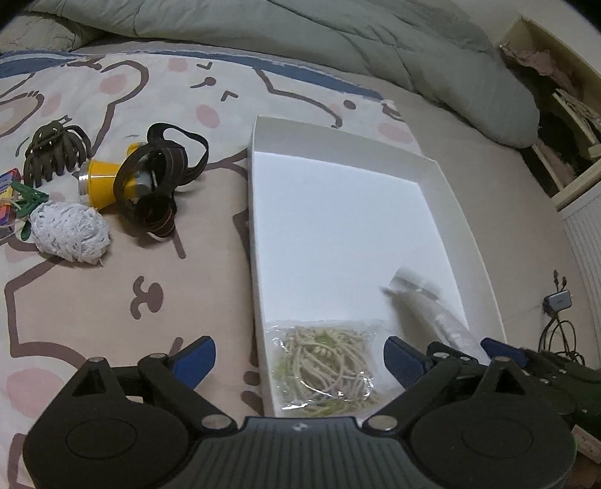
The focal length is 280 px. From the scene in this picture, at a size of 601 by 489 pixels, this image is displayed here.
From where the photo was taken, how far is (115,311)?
0.18 meters

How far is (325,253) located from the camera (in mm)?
273

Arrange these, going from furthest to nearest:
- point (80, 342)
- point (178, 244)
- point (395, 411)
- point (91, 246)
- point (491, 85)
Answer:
point (491, 85)
point (178, 244)
point (91, 246)
point (80, 342)
point (395, 411)

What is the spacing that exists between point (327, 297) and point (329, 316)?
0.02 m

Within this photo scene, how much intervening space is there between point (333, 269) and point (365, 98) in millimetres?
377

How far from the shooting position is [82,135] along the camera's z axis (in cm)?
24.1

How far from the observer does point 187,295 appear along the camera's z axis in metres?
0.21

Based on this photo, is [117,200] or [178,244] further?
[178,244]

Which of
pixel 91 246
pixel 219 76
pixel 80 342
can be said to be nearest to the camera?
pixel 80 342

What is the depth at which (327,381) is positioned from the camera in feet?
0.62

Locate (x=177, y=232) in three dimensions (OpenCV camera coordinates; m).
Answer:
(-0.107, -0.012, 0.231)

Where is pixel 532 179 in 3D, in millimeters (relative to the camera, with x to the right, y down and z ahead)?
(893, -282, 799)

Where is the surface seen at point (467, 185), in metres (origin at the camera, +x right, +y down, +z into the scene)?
(0.347, -0.132, 0.509)

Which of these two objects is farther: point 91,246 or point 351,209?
point 351,209

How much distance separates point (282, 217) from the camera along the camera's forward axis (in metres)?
0.28

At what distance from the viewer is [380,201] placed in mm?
344

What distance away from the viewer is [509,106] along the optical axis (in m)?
0.72

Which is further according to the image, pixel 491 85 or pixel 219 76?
pixel 491 85

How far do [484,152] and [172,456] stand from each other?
3.003 feet

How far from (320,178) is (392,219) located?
0.10 metres

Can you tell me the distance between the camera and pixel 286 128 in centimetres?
30.0

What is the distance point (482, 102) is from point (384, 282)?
0.82 meters

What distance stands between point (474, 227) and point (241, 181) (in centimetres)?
40.4
